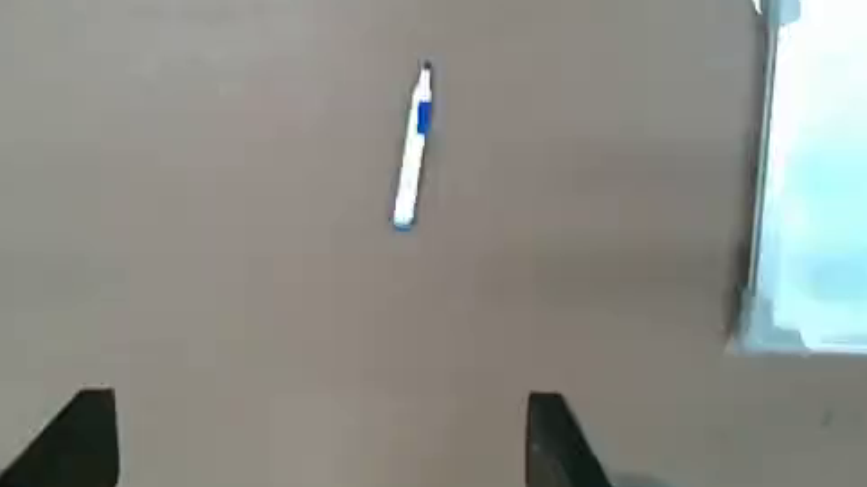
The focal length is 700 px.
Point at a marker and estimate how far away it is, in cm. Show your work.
Position in the image: (421, 96)
Endpoints: (401, 229), (428, 62)
Span in pixels = sqrt((428 - 401)^2 + (229 - 62)^2) = 169 px
True span: about 13.6 cm
Depth = focal length * true span / span in pixels = 700 * 13.6 / 169 = 56.3 cm
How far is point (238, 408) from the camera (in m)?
0.615
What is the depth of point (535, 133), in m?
0.560
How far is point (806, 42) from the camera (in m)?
0.518
